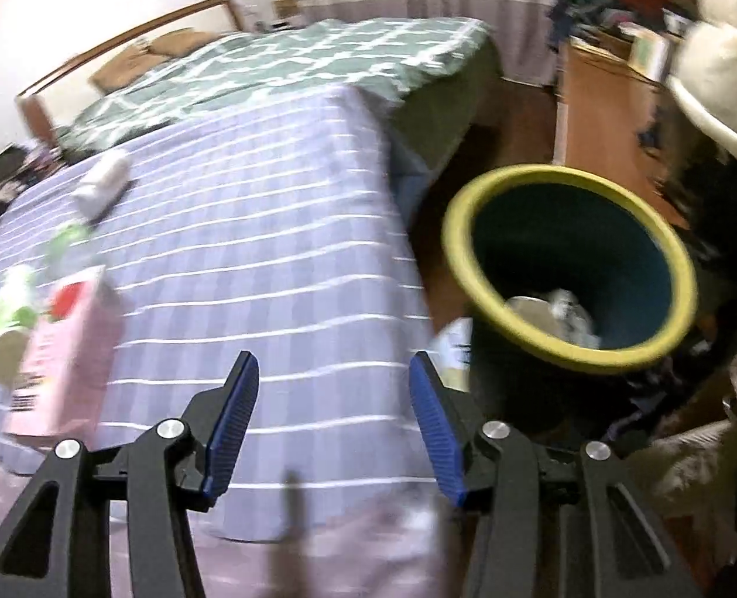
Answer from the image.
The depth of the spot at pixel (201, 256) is 23.6 centimeters.
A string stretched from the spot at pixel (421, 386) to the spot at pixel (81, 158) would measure 199.8 centimeters.
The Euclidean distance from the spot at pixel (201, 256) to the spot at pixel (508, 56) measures 285.2 centimeters.
